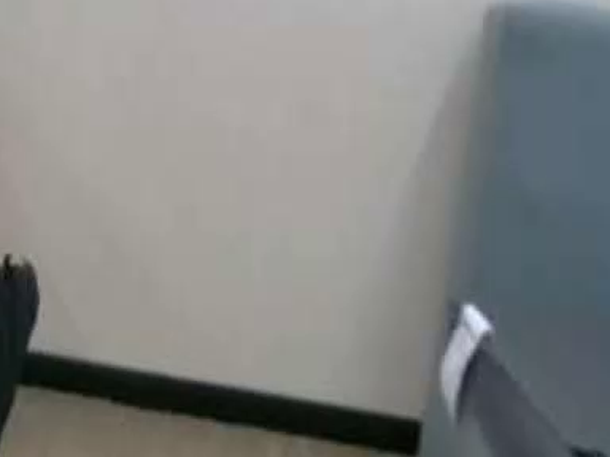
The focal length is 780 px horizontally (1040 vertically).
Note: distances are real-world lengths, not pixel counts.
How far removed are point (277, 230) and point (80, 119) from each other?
336mm

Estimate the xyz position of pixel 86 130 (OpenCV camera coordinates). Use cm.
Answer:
(-34.4, -11.4, 122.5)

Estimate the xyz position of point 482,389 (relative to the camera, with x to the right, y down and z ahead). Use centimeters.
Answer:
(19.3, 13.3, 84.3)

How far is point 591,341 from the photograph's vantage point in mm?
920

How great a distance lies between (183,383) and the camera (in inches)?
50.64

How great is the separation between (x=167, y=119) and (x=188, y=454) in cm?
39.4

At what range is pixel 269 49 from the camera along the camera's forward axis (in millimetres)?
1213

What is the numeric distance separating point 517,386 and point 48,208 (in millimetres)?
795

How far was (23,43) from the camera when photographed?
47.43 inches

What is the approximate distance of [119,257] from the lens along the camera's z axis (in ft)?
4.12

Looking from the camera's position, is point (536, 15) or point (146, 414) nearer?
point (536, 15)

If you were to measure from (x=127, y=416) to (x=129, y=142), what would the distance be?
1.099 feet

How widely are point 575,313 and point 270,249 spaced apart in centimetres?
47.8

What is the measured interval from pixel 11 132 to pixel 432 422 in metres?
0.73

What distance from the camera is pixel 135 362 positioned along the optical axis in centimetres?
128.0

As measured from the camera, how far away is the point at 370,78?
1.22 meters

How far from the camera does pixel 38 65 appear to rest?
121.0 centimetres

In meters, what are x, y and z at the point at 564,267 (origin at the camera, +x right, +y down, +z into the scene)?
(0.365, 0.043, 1.097)

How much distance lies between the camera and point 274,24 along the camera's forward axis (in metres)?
1.21
